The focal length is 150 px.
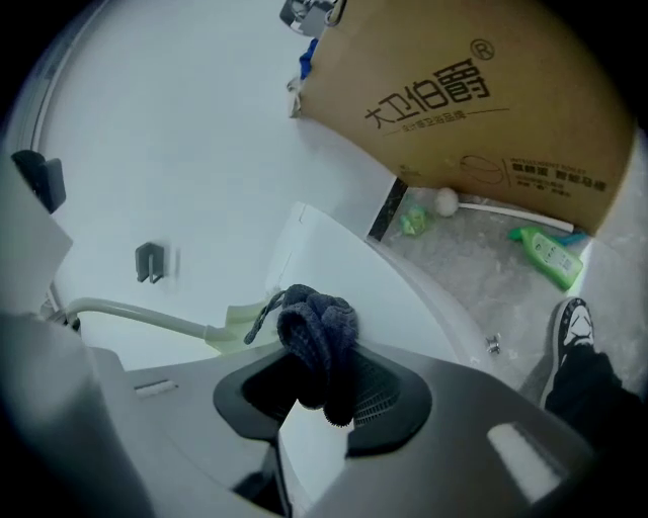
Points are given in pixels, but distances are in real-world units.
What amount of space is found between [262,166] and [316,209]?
1.305 feet

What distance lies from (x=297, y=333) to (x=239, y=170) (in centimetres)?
64.6

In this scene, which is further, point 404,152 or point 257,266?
point 257,266

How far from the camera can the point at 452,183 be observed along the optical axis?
17.14 inches

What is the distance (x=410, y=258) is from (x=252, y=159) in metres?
0.763

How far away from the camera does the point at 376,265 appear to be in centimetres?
13.5

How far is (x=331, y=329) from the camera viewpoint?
0.302ft

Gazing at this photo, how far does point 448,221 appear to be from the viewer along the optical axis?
0.491 m

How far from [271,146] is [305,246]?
0.474m

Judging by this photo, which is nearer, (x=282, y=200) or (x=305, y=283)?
(x=305, y=283)

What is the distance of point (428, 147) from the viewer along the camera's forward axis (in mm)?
336

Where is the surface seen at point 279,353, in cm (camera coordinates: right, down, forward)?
(-2.6, 5.3, 8.0)

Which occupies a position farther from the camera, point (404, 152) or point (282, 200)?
point (282, 200)

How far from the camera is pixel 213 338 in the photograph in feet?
0.453

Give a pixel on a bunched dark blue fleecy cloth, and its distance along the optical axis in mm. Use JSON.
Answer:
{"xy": [318, 340], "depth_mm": 85}

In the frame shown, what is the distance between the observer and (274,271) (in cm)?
51.4

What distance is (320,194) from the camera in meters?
0.625

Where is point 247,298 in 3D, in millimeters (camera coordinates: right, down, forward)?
(-406, 188, 744)
